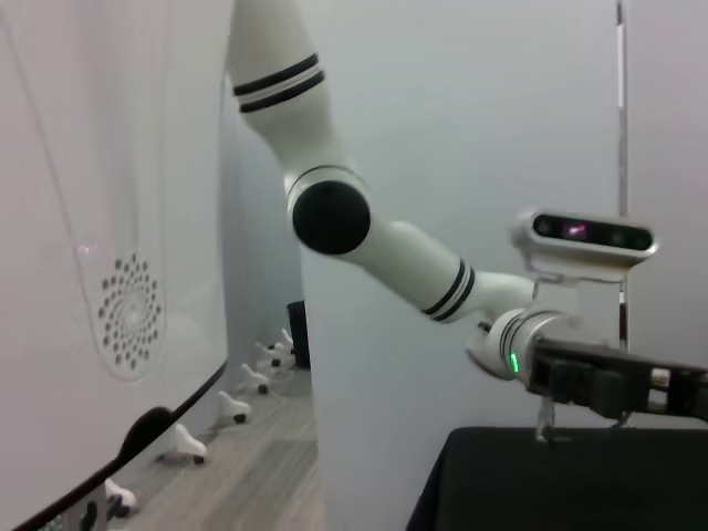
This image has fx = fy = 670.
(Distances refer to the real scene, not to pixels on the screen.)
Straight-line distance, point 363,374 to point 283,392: 237 cm.
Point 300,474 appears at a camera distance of 235 cm.
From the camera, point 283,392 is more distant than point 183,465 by 70 cm.
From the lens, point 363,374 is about 88 cm away.
